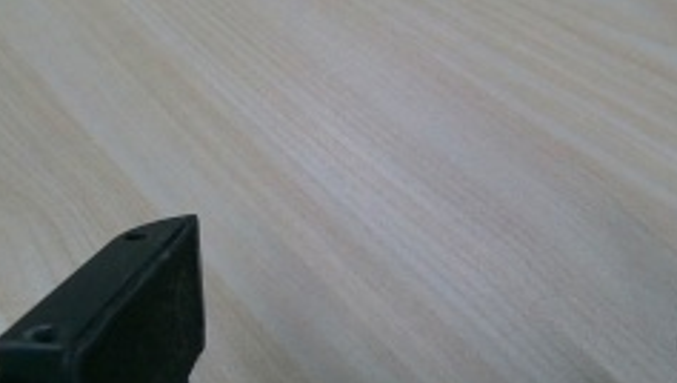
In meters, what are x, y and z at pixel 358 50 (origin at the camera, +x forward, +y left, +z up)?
(0.171, -0.006, 0.039)

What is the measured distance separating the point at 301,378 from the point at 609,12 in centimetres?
12.8

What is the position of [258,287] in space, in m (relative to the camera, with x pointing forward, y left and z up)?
(0.137, 0.017, -0.021)

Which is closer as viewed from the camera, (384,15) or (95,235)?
(95,235)

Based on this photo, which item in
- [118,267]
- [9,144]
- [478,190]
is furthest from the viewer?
[9,144]

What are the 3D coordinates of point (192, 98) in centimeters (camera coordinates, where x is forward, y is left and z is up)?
(16.9, 3.9, 2.5)

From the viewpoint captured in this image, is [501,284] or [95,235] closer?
[501,284]

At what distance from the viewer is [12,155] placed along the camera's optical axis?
16.7 centimetres

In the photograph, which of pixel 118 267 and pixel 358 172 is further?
pixel 358 172

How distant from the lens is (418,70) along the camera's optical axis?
16.5cm

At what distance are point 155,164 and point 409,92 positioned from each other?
0.067 meters

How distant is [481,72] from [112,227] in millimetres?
100

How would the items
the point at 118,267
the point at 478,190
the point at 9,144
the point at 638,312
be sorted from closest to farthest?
the point at 118,267 → the point at 638,312 → the point at 478,190 → the point at 9,144

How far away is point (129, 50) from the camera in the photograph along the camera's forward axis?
0.600 feet

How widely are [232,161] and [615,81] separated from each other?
99 millimetres

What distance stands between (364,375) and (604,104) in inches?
3.52

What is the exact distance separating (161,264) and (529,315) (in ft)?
0.254

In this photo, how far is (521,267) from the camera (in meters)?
0.131

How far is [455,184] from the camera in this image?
14.5 cm

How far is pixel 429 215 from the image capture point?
141 mm

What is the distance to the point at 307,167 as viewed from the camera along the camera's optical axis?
0.501 feet

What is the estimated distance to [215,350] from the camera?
131 mm

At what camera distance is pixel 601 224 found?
0.134m
